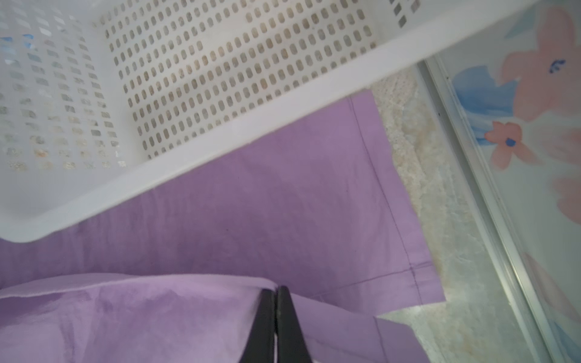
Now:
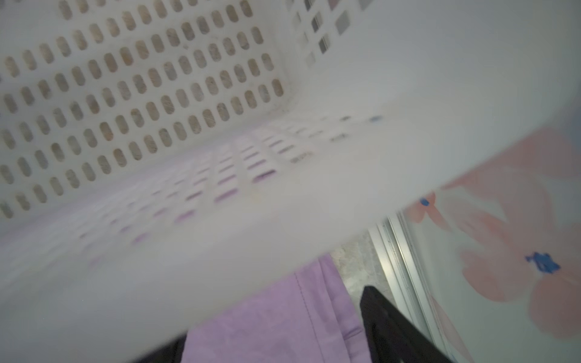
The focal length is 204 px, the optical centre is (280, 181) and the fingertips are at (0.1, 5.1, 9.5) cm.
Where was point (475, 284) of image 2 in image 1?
[570, 213]
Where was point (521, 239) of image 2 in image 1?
out of view
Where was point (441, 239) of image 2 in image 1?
[530, 177]
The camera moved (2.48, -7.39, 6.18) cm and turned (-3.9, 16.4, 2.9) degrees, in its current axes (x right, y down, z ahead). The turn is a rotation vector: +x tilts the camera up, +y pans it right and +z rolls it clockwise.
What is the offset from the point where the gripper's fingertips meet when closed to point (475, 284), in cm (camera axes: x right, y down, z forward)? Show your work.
Match in image 1: (570, 213)
Lens distortion: small
Without the rotation = (570, 213) rotated by (3.9, -16.4, -2.9) degrees = (442, 183)
Disparity in y = 183 - 284 = -101 px
Pixels from centre = 183 - 181 = 2 px
Depth = (focal length × move down - pixels from centre × move ahead) / disparity = (204 × (-7.39) - 2 × 6.18) / (-101) = (-1507.56 - 12.36) / (-101) = -1519.92 / (-101) = 15.0 cm
Right of the camera ≈ 14.4 cm
Down from the camera ≈ 7.1 cm
From the fingertips = (right, down, depth) - fingertips = (14.4, 7.1, 15.0) - (0.1, 5.1, 9.5) = (14.3, 2.0, 5.5) cm
Between the fingers? no
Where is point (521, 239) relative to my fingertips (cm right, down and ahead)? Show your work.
Match in image 1: out of view, so can't triangulate
Depth by eye ≈ 11.7 cm
Right of the camera ≈ 13.9 cm
Down from the camera ≈ 3.1 cm
From the fingertips = (right, down, depth) - fingertips = (13.9, 3.1, 11.7) - (0.1, 5.1, 9.5) = (13.8, -2.0, 2.2) cm
Between the fingers? no
